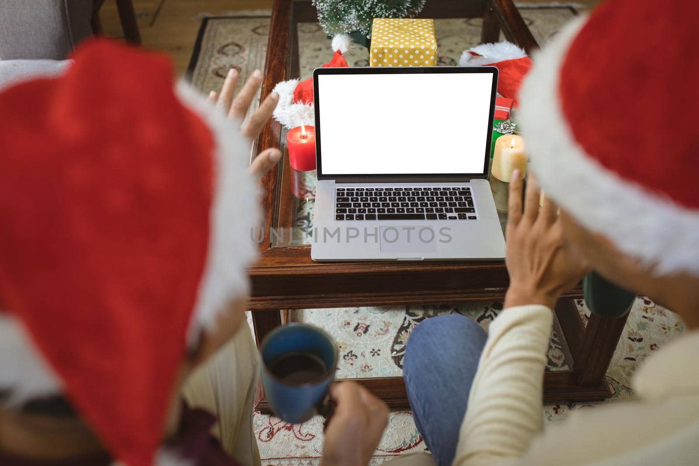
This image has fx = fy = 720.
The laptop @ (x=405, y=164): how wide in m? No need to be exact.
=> 0.3 m
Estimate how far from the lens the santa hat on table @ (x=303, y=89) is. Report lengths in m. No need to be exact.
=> 1.5 m
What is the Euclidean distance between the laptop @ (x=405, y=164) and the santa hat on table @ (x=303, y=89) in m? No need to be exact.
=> 0.3 m
